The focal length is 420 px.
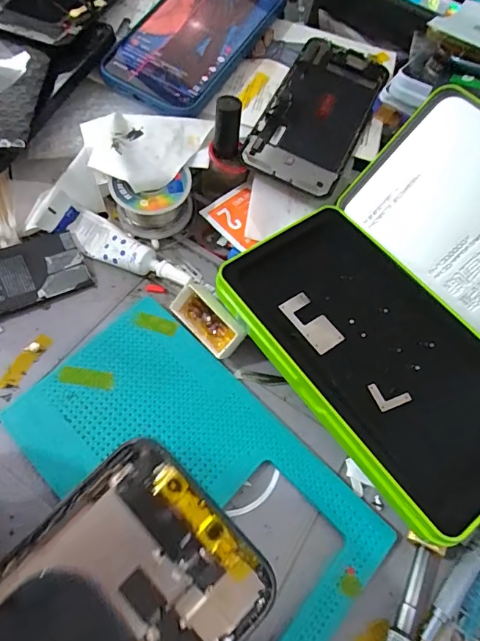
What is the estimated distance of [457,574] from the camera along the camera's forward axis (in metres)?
0.214

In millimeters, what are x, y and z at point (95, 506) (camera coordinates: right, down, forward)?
(-53, 68, 156)

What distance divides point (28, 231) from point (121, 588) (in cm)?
23.2

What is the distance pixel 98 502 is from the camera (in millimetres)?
156

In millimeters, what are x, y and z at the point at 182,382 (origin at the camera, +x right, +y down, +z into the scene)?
(-34, 37, 252)

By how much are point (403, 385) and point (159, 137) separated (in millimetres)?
229

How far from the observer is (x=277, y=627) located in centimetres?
20.2

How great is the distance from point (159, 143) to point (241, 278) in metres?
0.118

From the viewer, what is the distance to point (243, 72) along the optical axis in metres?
0.330

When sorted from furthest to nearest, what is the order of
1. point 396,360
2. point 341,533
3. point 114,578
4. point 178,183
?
point 178,183, point 396,360, point 341,533, point 114,578

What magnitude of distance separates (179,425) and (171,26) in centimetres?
30.0

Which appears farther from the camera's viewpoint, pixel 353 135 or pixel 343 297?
pixel 353 135

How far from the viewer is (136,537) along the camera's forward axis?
15.4cm

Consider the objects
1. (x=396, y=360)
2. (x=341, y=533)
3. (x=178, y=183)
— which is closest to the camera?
(x=341, y=533)

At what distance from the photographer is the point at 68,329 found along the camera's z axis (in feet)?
0.874

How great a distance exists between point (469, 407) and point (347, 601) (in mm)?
119

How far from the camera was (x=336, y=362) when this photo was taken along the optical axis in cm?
24.4

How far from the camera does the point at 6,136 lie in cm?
26.5

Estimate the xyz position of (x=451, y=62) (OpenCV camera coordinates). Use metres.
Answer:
(0.140, -0.171, 0.280)

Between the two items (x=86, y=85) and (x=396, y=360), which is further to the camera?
(x=86, y=85)

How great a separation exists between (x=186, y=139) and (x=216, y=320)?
0.134 metres

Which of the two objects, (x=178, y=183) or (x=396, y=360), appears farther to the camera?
(x=178, y=183)

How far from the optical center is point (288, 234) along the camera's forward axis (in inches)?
10.87
